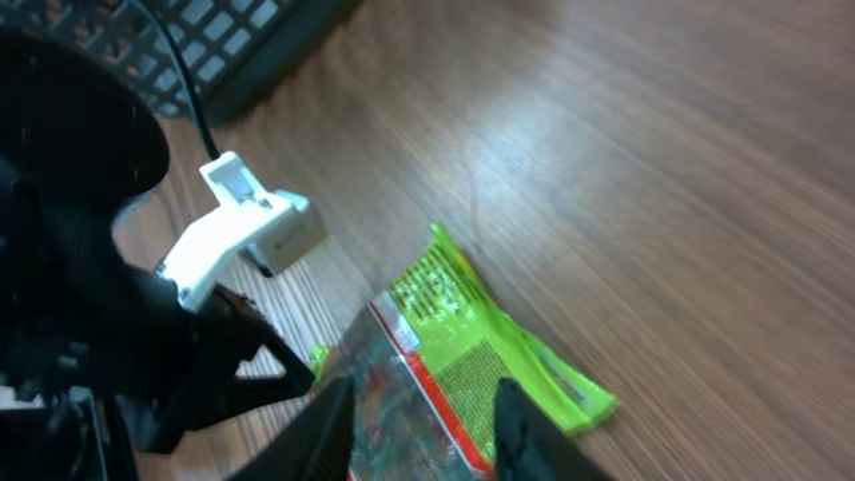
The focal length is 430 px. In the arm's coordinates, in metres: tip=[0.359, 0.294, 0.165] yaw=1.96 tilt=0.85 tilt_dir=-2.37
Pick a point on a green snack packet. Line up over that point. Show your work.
Green snack packet: at (429, 349)
Where the gripper would land: (545, 395)
Offset right in the image ≈ -0.060 m
Offset up in the image ≈ 0.026 m
Image right, in the arm's axes = (cos(yaw), sin(yaw)) = (cos(1.96), sin(1.96)) = (-0.379, 0.925)
Image up, in the arm's axes = (-sin(yaw), cos(yaw)) = (-0.925, -0.379)
Move = offset right × image right + offset up × image up = -0.060 × (-0.379, 0.925) + 0.026 × (-0.925, -0.379) = (-0.001, -0.065) m
Target = tip + move = (0.359, 0.294) + (-0.001, -0.065) = (0.358, 0.229) m
Length of the move = √((-0.001)² + (-0.065)²) = 0.065 m
Already lined up (within 0.02 m)? 0.065 ≥ 0.02, so no
